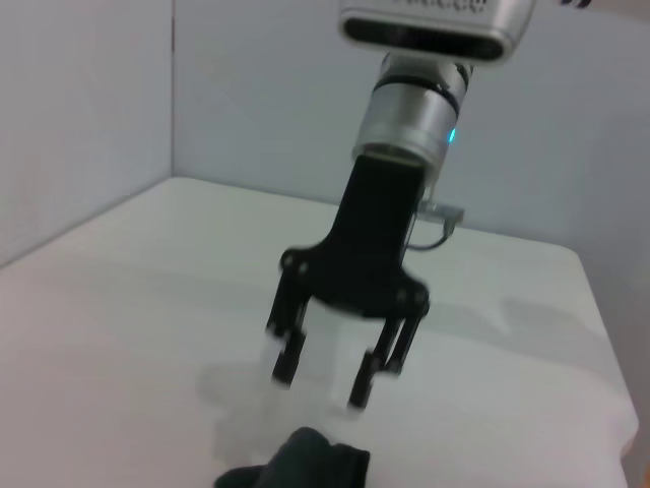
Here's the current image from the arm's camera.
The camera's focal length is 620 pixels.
Q: Estimate, in the real 3D scene, the distance from the spot at (421, 438) to the spot at (210, 236). Measure in mm. Use a full sentence.
A: distance from the spot at (421, 438) to the spot at (210, 236) is roughly 402 mm
Q: Q: distance between the side wall at (82, 113) and the spot at (494, 184)? Measure in mm. Use a full sentence.
A: As the crow flies, the side wall at (82, 113) to the spot at (494, 184) is 540 mm.
Q: Give me the range from the camera to the spot at (23, 437). Measure in mm. Use a full sentence.
A: The depth of the spot at (23, 437) is 421 mm.
Q: How far would I have to move to get from the spot at (23, 437) to the spot at (151, 400) in a straight line? Measure in mm. Use a full sentence.
A: A string stretched from the spot at (23, 437) to the spot at (151, 400) would measure 89 mm.
Q: How far does the spot at (174, 467) sit from the spot at (178, 58)? Measure in mm. Use a full sentence.
A: A straight line from the spot at (178, 58) to the spot at (174, 467) would be 646 mm long.
